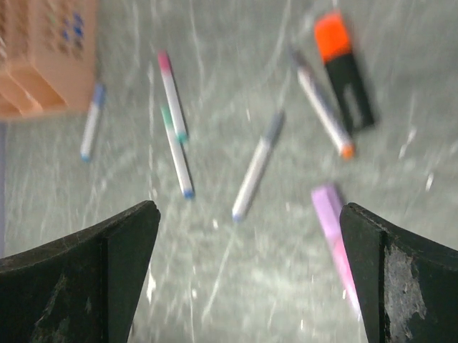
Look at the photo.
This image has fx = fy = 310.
State the distance between the gripper fingertips and the pen at (269, 138).
A: 11.4 inches
B: 7.1 inches
=> B
The orange cap at (332, 37), relative to the gripper: left side or right side?
A: left
B: right
=> B
how much further does the gripper need to advance to be level with the orange cap at (332, 37)
A: 7.3 inches
B: 3.4 inches
C: 16.0 inches
=> A
